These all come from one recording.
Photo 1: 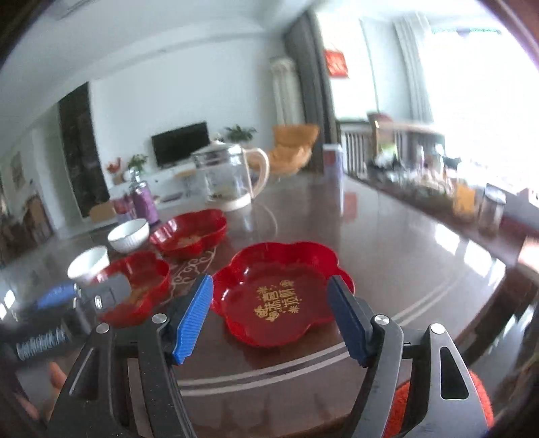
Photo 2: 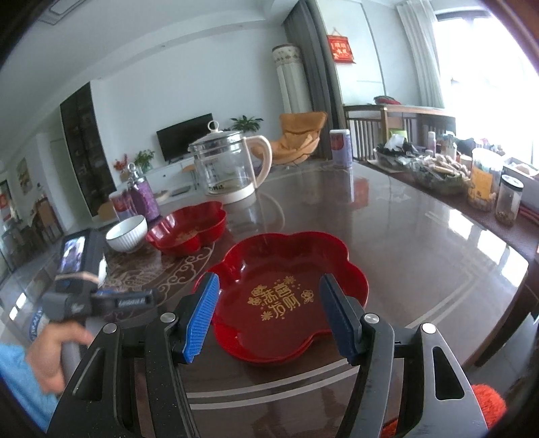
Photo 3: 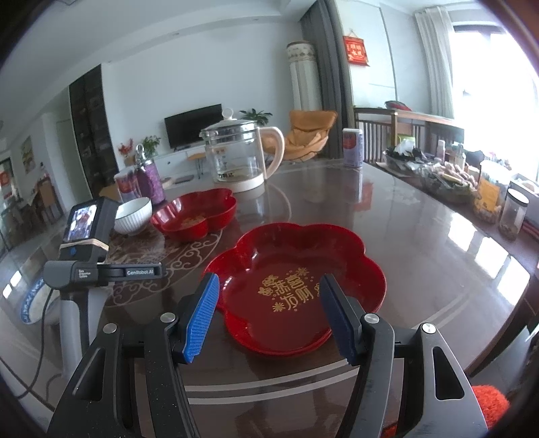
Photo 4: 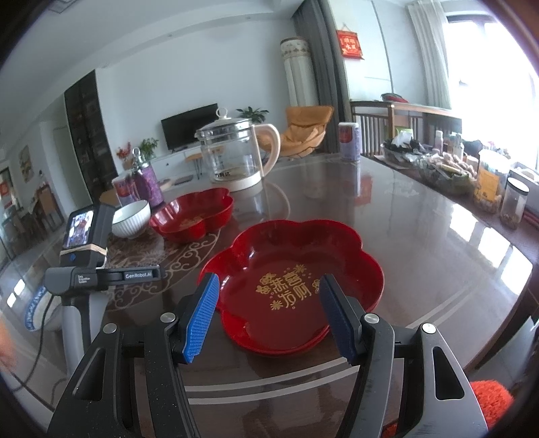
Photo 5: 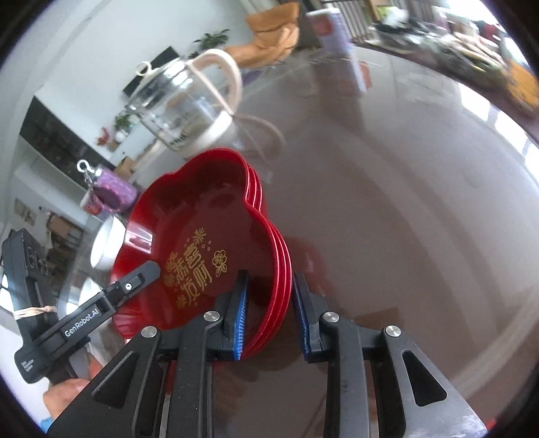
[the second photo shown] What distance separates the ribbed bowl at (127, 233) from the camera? 14.7 inches
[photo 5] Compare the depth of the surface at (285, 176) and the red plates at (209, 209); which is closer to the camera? the red plates at (209, 209)
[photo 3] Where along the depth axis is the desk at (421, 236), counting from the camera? 10.9 inches
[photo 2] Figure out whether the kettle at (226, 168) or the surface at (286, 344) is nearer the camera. the surface at (286, 344)
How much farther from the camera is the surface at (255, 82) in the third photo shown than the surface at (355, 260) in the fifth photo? 93.5 inches
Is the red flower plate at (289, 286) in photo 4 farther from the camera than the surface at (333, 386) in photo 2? yes
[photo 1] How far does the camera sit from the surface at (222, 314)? 9.2 inches
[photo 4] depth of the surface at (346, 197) 16.1 inches
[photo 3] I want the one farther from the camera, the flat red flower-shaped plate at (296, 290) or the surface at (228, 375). the flat red flower-shaped plate at (296, 290)
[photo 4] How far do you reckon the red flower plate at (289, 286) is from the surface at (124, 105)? 139.7 inches
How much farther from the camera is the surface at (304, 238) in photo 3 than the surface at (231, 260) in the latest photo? 4.7 inches
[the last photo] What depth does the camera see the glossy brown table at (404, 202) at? 6.1 inches
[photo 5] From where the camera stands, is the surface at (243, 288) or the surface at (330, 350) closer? the surface at (330, 350)
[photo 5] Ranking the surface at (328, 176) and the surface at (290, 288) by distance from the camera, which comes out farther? the surface at (328, 176)
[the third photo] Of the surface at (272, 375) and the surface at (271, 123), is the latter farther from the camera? yes
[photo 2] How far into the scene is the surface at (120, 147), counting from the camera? 99.2 inches
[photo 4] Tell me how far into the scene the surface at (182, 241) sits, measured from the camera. 13.8 inches
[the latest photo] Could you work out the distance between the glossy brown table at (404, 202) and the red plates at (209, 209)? 7.0 inches
